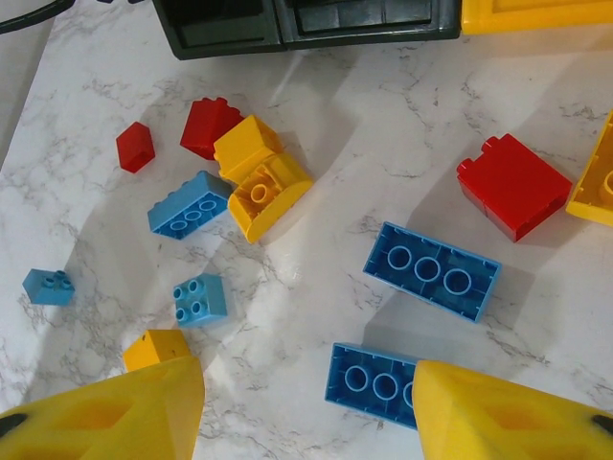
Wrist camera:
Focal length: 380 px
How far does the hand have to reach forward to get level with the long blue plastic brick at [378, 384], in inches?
around 3.0 inches
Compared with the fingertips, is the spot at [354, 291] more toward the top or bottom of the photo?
top
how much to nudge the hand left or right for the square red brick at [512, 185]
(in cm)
9.6 centimetres to the right
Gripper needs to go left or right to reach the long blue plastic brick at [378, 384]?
right
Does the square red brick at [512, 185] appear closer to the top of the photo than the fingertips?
yes
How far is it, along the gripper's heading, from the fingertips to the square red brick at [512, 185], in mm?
around 101 millimetres
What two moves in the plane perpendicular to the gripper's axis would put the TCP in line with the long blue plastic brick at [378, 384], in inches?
1.4 inches to the right / 3.2 inches down
